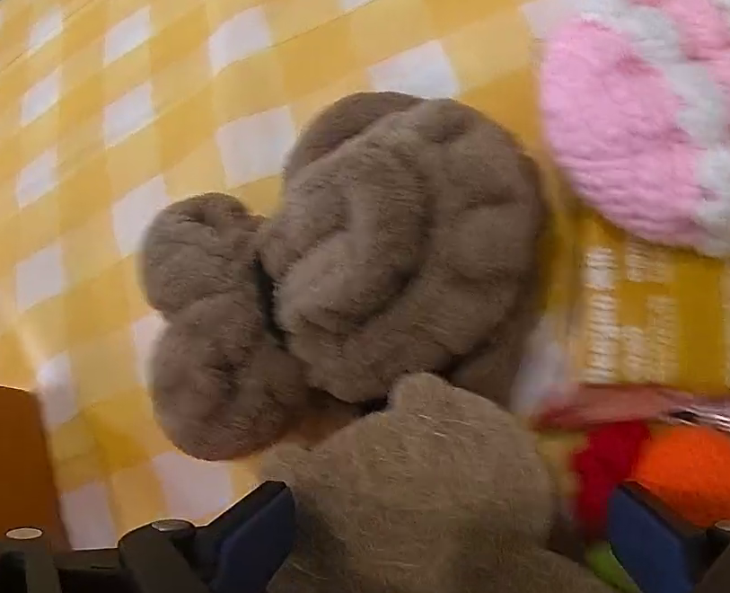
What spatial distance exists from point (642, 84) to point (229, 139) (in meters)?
0.156

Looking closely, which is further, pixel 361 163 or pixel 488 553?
pixel 361 163

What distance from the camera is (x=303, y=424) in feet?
0.620

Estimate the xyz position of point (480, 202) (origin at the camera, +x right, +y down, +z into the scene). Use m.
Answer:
(0.028, -0.023, 0.161)

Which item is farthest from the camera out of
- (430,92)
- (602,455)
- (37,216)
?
(37,216)

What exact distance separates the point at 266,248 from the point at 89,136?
15.6 centimetres

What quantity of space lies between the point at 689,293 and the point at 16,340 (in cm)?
26.8

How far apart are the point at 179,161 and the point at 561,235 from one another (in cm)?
15.1

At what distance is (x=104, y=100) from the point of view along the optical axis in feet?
0.939

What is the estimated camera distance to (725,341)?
0.149 m

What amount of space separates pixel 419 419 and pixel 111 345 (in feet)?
0.502

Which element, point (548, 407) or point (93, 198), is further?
point (93, 198)

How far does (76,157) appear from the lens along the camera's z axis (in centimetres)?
28.4

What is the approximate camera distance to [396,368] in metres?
0.170

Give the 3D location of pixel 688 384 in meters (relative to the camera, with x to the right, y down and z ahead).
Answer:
(0.078, 0.021, 0.149)

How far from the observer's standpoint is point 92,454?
0.801 feet

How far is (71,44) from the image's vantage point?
31.3cm

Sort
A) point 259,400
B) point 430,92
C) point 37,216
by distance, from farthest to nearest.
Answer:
1. point 37,216
2. point 430,92
3. point 259,400

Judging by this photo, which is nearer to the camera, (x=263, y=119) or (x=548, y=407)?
(x=548, y=407)

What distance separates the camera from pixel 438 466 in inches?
5.43

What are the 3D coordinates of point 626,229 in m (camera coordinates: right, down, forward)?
(0.062, -0.017, 0.152)

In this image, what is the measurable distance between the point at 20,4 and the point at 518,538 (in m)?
0.408

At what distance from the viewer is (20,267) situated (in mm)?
283
